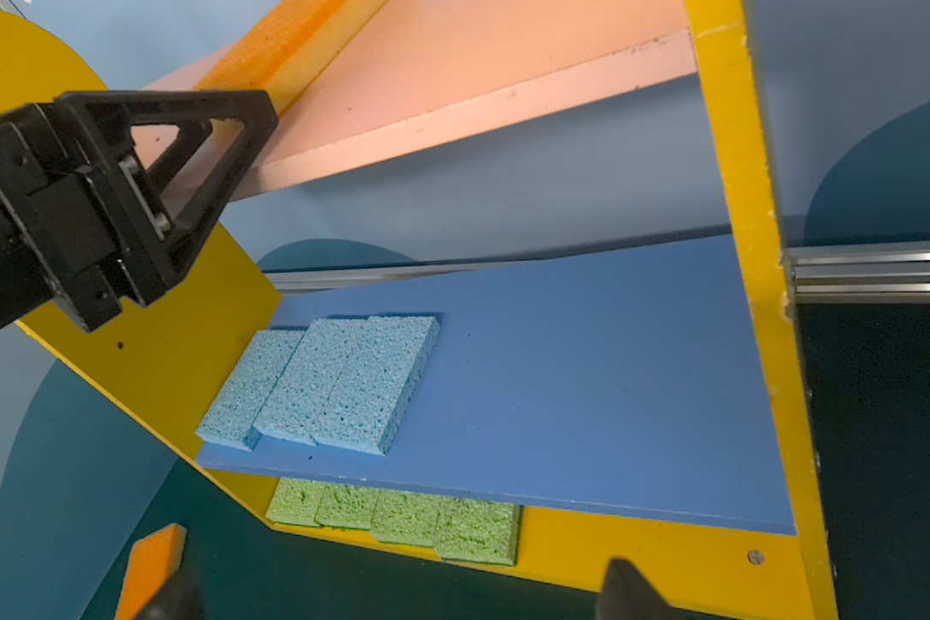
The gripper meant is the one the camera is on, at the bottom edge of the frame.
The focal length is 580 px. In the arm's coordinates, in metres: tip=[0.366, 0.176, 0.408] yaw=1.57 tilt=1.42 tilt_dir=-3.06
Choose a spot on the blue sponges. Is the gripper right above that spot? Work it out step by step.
Blue sponges: pixel (329, 381)
Where the gripper would land: below the picture
Gap right in the picture ≈ -0.182 m
Gap up in the picture ≈ 0.312 m
Picture right, in the arm's axes = (cos(yaw), sin(yaw)) = (cos(1.57), sin(1.57)) = (0.001, 1.000)
Picture up, in the arm's axes = (-sin(yaw), cos(yaw)) = (-1.000, 0.001)
Move = gap right × picture right + gap up × picture up = -0.182 × (0.001, 1.000) + 0.312 × (-1.000, 0.001) = (-0.312, -0.182) m
Goal = tip + move = (0.366, 0.176) + (-0.312, -0.182) = (0.054, -0.006) m
Length of the move = √((-0.312)² + (-0.182)²) = 0.361 m
Lined up (within 0.02 m)? 0.361 ≥ 0.02, so no
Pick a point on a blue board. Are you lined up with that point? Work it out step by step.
Blue board: pixel (585, 399)
Where the gripper would land: below the picture
Gap right in the picture ≈ 0.022 m
Gap up in the picture ≈ 0.217 m
Picture right, in the arm's axes = (cos(yaw), sin(yaw)) = (cos(1.57), sin(1.57)) = (0.001, 1.000)
Picture up, in the arm's axes = (-sin(yaw), cos(yaw)) = (-1.000, 0.001)
Move = gap right × picture right + gap up × picture up = 0.022 × (0.001, 1.000) + 0.217 × (-1.000, 0.001) = (-0.217, 0.022) m
Goal = tip + move = (0.366, 0.176) + (-0.217, 0.022) = (0.149, 0.198) m
Length of the move = √((-0.217)² + 0.022²) = 0.218 m
Lined up (within 0.02 m)? 0.218 ≥ 0.02, so no
